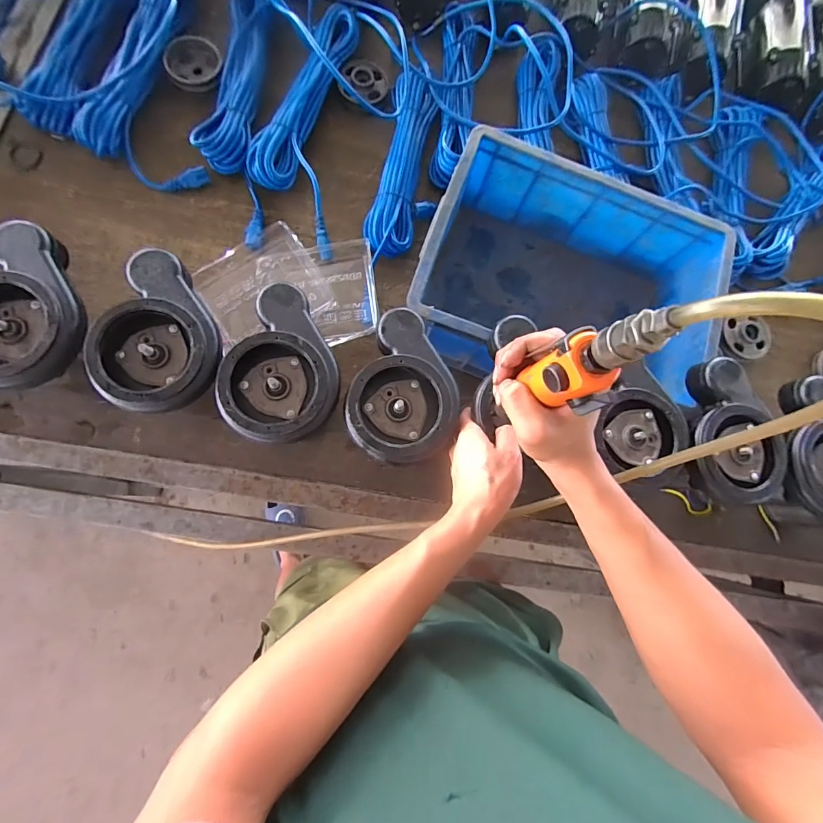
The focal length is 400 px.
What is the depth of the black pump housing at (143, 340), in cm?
42.0
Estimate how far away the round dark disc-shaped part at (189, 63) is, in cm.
66.7
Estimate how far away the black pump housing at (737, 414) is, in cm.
47.2
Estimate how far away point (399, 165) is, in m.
0.640
